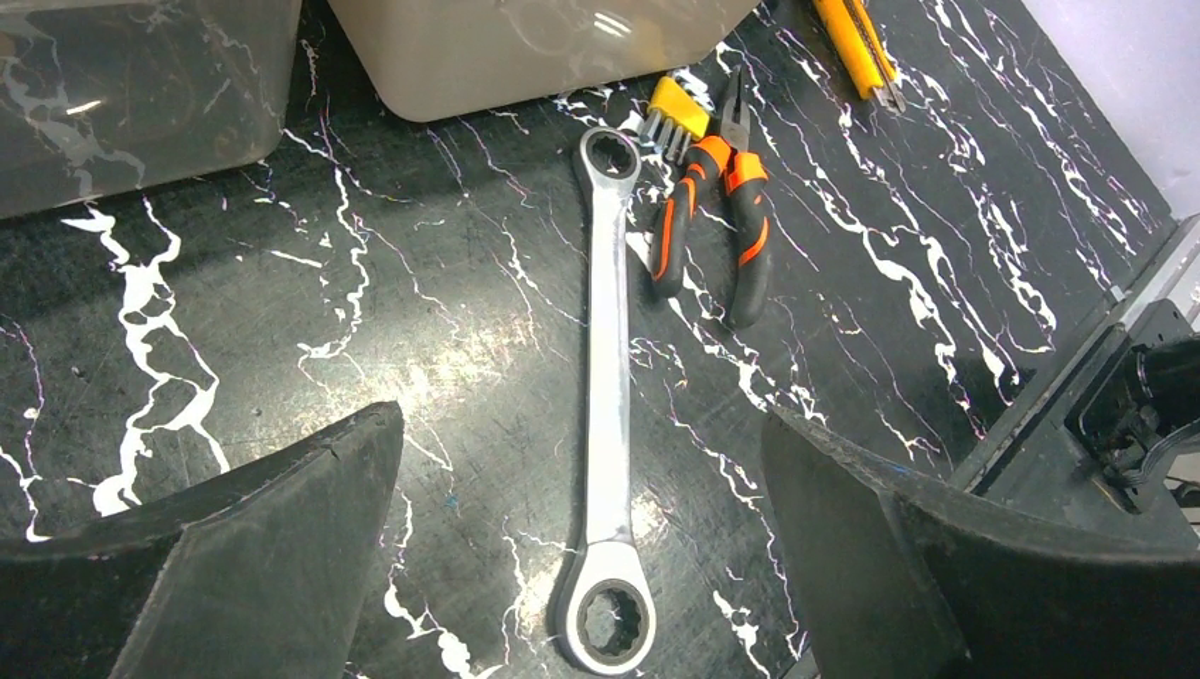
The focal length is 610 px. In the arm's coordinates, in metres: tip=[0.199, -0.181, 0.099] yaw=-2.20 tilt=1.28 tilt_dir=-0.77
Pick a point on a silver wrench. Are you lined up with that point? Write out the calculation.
Silver wrench: pixel (606, 569)
Going straight down, the gripper lands at: (483, 473)
Error right in the picture ≈ 0.044 m
Error up in the picture ≈ -0.033 m
Picture right, in the arm's axes = (cos(yaw), sin(yaw)) = (cos(-2.20), sin(-2.20)) = (-0.589, -0.808)
Picture up, in the arm's axes = (-sin(yaw), cos(yaw)) = (0.808, -0.589)
Move = error right × picture right + error up × picture up = 0.044 × (-0.589, -0.808) + (-0.033) × (0.808, -0.589) = (-0.053, -0.016) m
Goal = tip + move = (0.199, -0.181) + (-0.053, -0.016) = (0.146, -0.197) m
Length of the move = √((-0.053)² + (-0.016)²) = 0.055 m
Lined up (within 0.02 m)? 0.055 ≥ 0.02, so no
